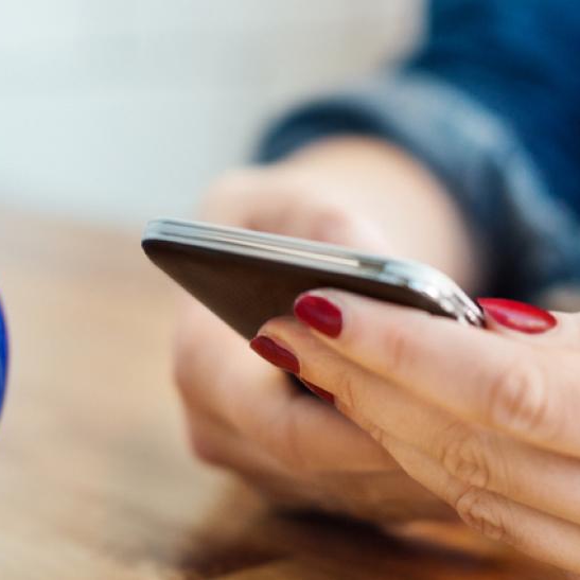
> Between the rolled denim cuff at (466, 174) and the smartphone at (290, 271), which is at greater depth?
rolled denim cuff
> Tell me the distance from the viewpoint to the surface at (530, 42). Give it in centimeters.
95.5
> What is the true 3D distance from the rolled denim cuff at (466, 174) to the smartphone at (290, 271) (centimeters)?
33.5
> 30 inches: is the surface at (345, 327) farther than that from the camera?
no
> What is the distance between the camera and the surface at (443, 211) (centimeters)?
84.1
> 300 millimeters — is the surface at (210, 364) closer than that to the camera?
no
